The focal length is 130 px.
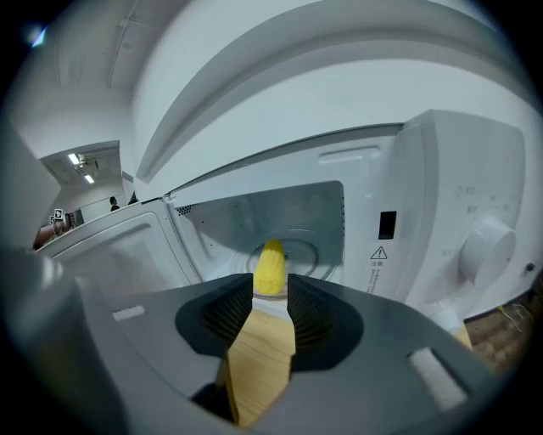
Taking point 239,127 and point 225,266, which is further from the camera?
point 239,127

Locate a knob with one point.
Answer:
[487,241]

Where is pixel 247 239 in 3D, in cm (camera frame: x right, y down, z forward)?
(-7.7, 7.9, 40.9)

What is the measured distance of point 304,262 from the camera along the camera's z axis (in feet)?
0.859

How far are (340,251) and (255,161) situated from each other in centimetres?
25.6

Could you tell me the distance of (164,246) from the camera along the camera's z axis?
8.05 inches

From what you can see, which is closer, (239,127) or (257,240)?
(257,240)

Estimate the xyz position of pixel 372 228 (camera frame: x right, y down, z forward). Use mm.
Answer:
(74, 10, 79)

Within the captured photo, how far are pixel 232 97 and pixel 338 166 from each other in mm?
695

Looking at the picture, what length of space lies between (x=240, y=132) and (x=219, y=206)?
1.279 ft

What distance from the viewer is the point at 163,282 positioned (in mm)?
197

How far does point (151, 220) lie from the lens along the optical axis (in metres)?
0.186

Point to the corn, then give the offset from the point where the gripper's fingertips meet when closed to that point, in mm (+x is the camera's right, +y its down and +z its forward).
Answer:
[270,265], offset (6, 32, 99)

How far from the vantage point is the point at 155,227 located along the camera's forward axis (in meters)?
0.192

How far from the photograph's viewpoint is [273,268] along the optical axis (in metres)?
0.198

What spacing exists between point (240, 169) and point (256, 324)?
24.8cm

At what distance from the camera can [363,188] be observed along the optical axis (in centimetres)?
7.4

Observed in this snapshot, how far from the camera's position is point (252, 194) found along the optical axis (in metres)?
0.439

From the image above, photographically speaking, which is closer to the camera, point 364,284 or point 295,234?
point 364,284

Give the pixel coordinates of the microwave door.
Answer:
(127, 247)
